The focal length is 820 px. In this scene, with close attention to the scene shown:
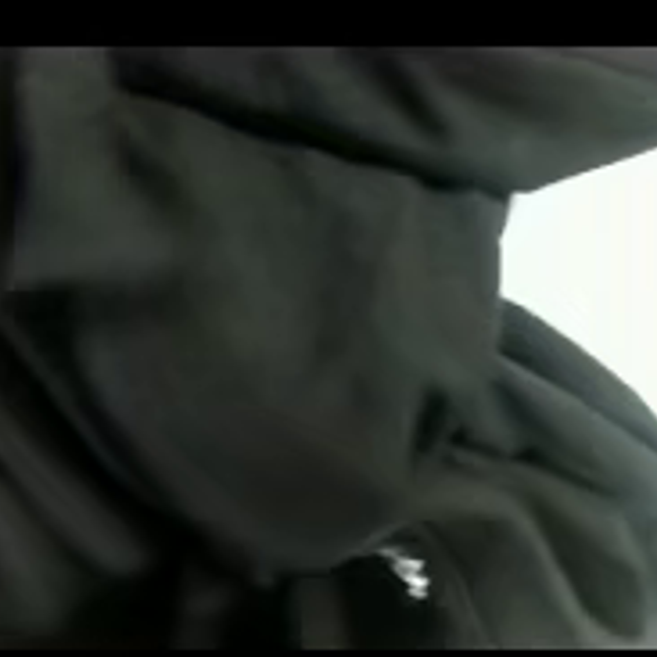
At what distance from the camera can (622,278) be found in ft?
0.57

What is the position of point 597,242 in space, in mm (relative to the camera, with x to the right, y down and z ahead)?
(53, -17, 172)

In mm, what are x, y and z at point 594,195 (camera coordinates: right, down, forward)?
(51, -26, 169)

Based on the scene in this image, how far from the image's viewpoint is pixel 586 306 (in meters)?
0.17

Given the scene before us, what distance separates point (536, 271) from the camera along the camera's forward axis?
0.17 metres

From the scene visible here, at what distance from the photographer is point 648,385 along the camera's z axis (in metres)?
0.18

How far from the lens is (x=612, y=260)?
173mm

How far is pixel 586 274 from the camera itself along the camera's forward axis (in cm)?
17.3

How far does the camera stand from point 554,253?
0.17 meters

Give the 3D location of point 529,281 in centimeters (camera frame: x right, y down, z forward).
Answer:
(4.0, -0.9, 17.3)

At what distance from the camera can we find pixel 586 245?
17.2 cm

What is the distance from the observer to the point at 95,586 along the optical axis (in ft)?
0.60
